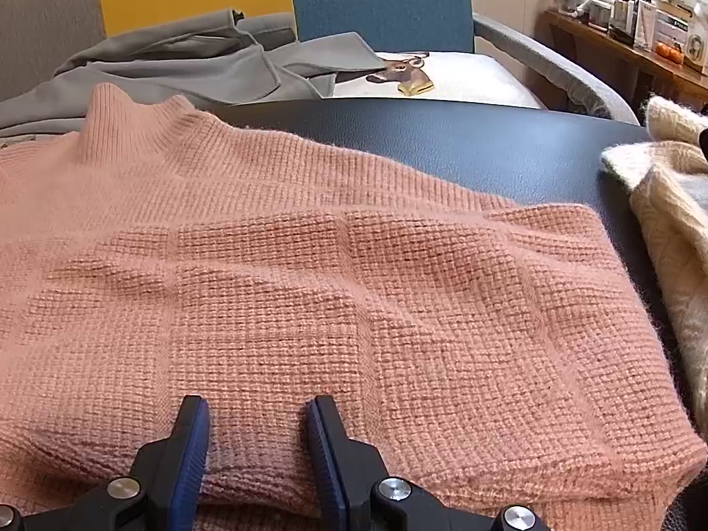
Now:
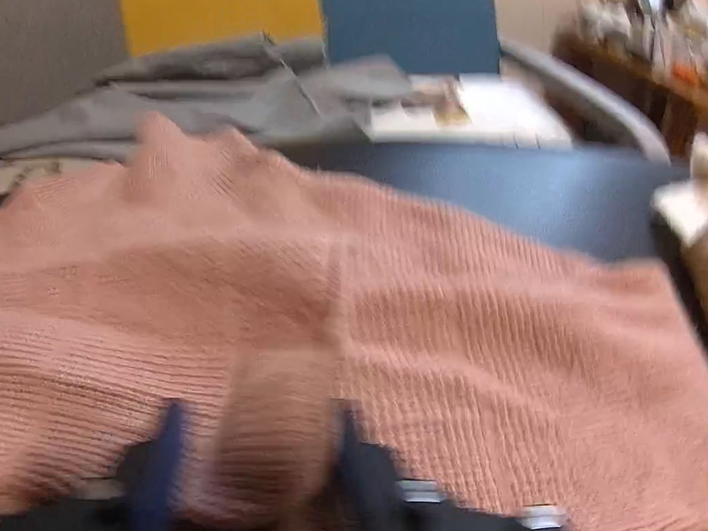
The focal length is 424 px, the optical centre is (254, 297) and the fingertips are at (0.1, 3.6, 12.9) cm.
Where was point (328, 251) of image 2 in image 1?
[243, 196]
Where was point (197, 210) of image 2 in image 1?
[133, 166]
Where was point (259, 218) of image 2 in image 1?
[187, 170]
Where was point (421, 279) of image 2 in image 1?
[324, 215]
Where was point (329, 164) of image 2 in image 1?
[263, 123]
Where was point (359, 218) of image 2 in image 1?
[278, 166]
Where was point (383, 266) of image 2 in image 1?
[290, 206]
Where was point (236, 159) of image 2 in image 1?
[174, 120]
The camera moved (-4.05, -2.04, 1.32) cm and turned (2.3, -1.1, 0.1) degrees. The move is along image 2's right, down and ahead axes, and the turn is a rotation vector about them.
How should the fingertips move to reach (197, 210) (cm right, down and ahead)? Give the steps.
In image 1: (133, 166)
Lens distortion: too large to triangulate
Depth by eye ≈ 21.9 cm
Right of the camera = (x - centre x) * depth / focal length = (197 - 254) * 21.9 / 424 = -2.9 cm
Down from the camera = (y - centre y) * depth / focal length = (210 - 297) * 21.9 / 424 = -4.5 cm
From the fingertips = (right, down, depth) - fingertips = (-2.9, -4.5, 21.9) - (0.1, 3.6, 12.9) = (-3.0, -8.1, 9.0) cm
If I closed now, would that point be between the fingertips? no
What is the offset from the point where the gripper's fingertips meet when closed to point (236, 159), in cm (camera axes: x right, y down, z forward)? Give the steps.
In image 1: (174, 120)
Lens distortion: too large to triangulate
Depth by eye ≈ 26.1 cm
Right of the camera ≈ -1.1 cm
Down from the camera ≈ -8.8 cm
From the fingertips = (right, down, depth) - fingertips = (-1.1, -8.8, 26.1) - (0.1, 3.6, 12.9) = (-1.2, -12.4, 13.2) cm
If I closed now, would that point be between the fingertips? no
